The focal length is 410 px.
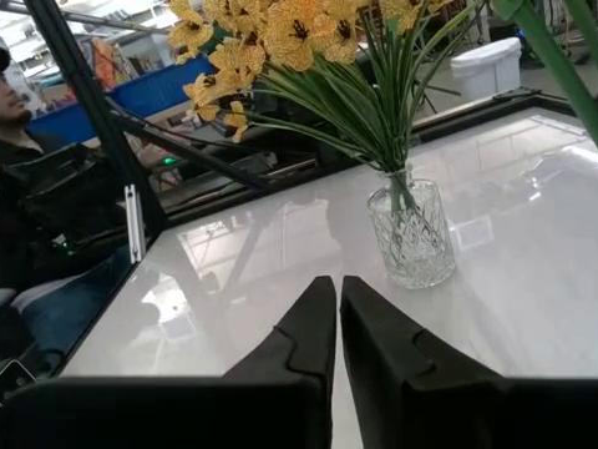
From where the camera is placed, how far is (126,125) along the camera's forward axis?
0.700 meters

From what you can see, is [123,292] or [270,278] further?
[123,292]

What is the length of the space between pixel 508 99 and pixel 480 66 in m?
2.396

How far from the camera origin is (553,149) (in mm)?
539

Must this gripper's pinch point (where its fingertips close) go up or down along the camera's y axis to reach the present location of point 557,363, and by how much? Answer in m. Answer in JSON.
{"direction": "down", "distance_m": 0.072}

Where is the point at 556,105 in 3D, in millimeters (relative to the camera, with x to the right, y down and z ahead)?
(425, -197, 655)

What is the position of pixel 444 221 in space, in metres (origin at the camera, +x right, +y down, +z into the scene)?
(0.130, -0.003, 0.359)

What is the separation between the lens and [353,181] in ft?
2.248

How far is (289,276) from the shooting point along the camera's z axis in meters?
0.475

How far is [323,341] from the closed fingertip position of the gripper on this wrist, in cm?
4.1

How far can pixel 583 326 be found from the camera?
0.910ft

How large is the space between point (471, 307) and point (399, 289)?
7.1 centimetres

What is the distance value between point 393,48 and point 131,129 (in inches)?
21.93

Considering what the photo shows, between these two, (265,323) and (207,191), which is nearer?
(265,323)

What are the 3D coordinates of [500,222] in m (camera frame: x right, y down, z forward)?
(0.215, -0.002, 0.427)

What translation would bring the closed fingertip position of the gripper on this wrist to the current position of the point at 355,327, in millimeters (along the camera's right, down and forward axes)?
(1, 2, -27)

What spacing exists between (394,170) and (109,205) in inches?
27.90

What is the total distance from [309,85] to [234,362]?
0.249m

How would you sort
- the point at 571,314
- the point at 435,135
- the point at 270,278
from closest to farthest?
1. the point at 571,314
2. the point at 270,278
3. the point at 435,135

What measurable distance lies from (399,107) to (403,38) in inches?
1.90

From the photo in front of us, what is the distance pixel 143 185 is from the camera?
752mm

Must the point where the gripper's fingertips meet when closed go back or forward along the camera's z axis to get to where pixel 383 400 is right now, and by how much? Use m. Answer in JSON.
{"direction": "back", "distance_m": 0.043}

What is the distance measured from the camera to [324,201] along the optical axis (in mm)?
648

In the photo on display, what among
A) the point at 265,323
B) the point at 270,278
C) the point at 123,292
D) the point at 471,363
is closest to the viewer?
the point at 471,363

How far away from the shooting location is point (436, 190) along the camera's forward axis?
352 millimetres

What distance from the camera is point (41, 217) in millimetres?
807

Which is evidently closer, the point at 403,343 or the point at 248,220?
the point at 403,343
